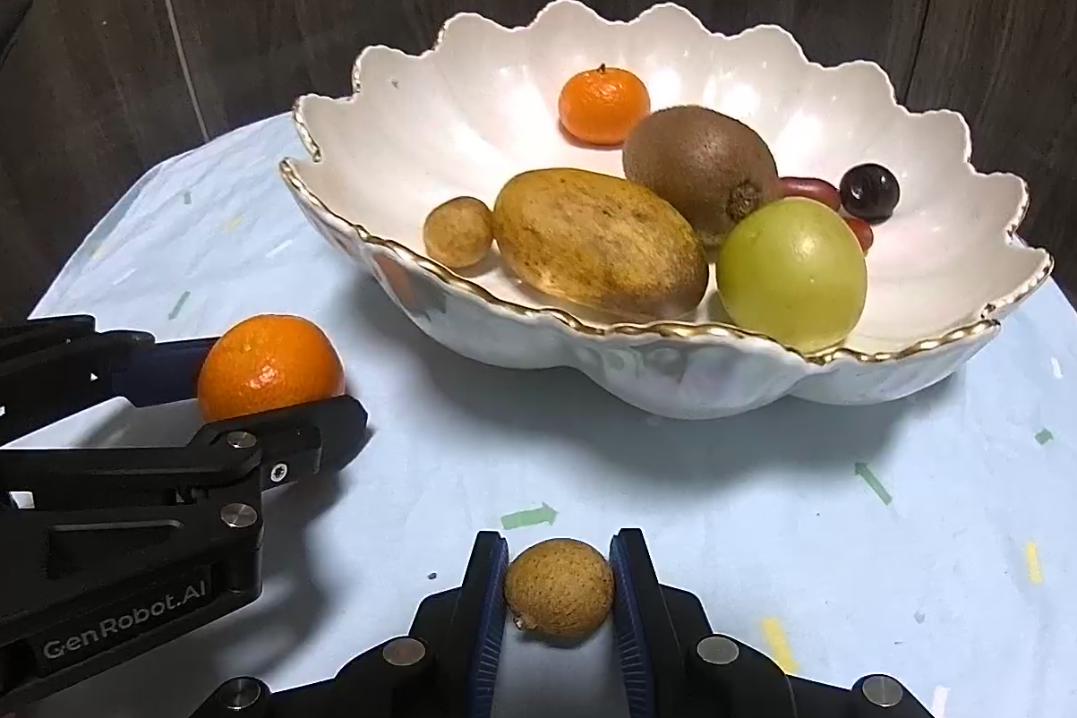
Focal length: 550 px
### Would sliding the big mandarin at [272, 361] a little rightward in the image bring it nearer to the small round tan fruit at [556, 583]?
Yes

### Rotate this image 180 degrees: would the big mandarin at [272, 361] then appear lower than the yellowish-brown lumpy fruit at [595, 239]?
No

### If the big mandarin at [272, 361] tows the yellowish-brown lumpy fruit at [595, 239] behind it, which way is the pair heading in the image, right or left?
Left

